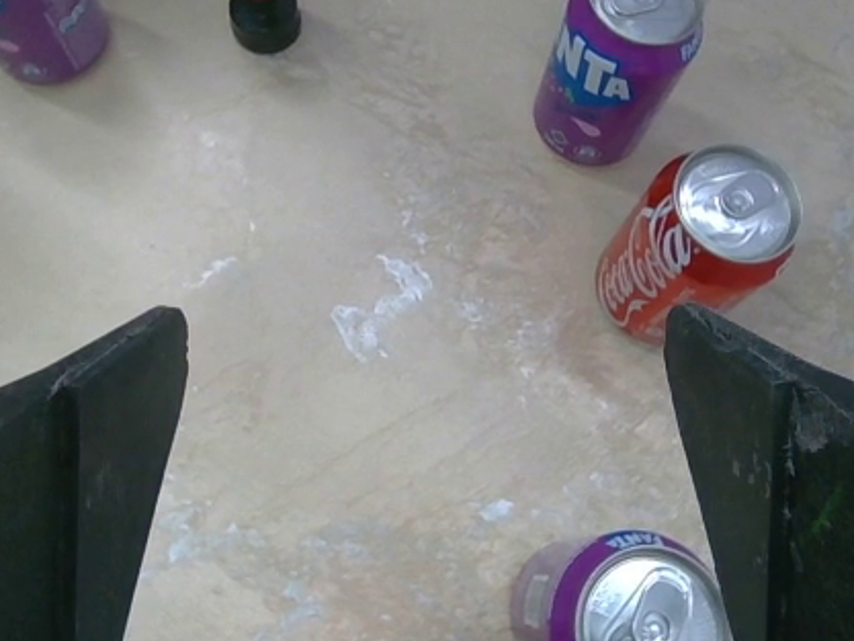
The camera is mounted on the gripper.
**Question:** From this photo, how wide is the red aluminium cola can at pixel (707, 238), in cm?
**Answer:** I'd say 5.9 cm.

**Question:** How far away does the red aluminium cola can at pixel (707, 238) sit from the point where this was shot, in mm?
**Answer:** 321 mm.

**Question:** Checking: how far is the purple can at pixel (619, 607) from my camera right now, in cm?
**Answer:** About 26.9 cm from the camera.

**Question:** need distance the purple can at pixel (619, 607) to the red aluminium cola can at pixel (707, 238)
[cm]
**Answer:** approx 14.2 cm

